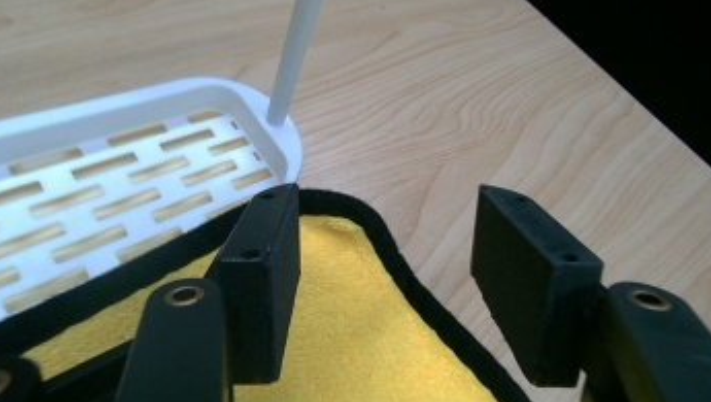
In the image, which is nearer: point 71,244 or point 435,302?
point 71,244

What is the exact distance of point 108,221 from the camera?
0.147m

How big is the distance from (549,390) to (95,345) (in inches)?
6.67

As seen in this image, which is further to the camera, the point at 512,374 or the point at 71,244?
the point at 512,374

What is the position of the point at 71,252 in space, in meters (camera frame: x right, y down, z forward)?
(-0.090, 0.016, 0.138)

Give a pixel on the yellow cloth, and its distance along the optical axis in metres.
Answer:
(361, 359), 0.153 metres

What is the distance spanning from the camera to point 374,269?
173mm

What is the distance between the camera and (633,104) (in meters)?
0.344

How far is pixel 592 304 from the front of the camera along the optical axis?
73 millimetres

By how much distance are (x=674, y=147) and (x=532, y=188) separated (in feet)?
0.524

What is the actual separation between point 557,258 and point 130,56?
0.671 feet

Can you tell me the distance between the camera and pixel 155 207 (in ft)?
0.512

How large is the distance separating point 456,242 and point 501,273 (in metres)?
0.123

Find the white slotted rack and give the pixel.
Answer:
(93, 170)

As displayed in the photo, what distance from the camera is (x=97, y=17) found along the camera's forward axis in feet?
0.689

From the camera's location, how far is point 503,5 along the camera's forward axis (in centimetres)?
36.0

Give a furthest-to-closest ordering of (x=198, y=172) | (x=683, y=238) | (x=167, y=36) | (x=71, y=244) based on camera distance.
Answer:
(x=683, y=238) > (x=167, y=36) > (x=198, y=172) > (x=71, y=244)

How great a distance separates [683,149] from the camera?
33.2cm

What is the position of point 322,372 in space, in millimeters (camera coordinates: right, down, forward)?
(-11, 56, 148)
